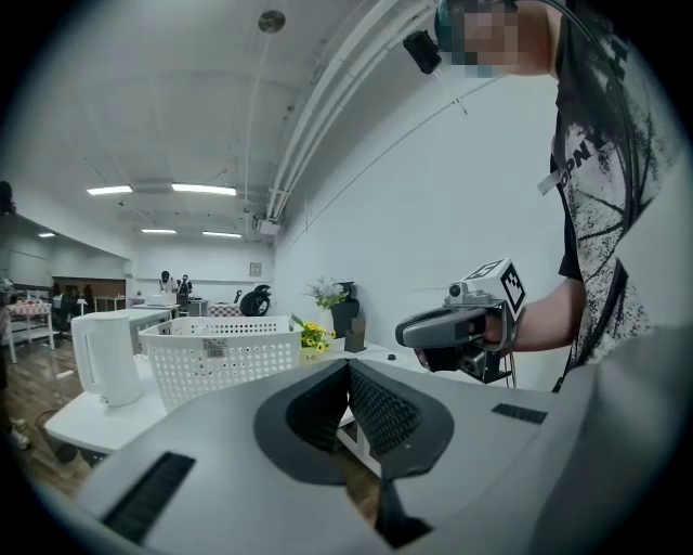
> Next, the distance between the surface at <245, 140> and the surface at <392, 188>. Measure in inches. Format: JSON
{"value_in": 114.8}
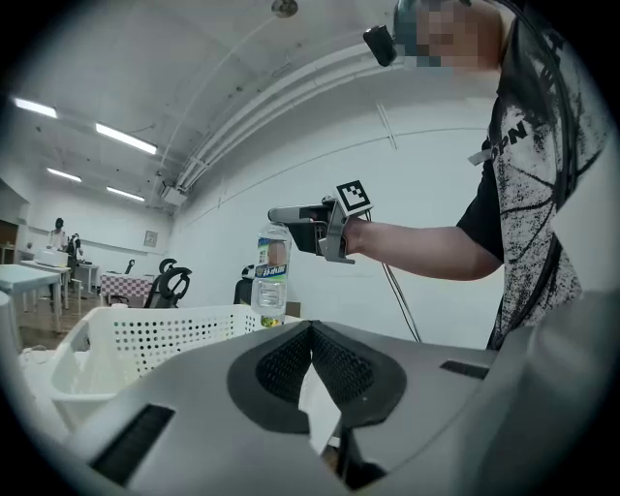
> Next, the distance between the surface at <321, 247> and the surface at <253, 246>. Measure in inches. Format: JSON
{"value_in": 55.7}
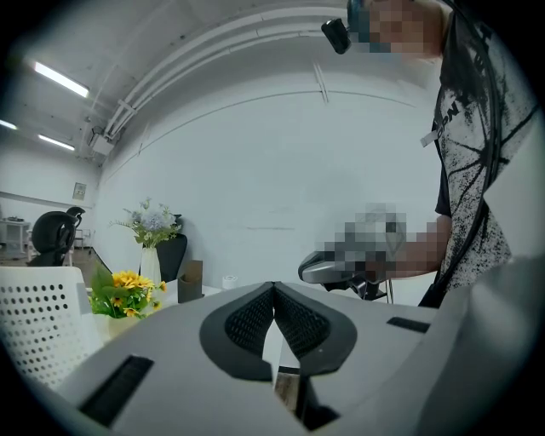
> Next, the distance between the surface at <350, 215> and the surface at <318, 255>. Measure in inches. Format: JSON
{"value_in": 22.6}
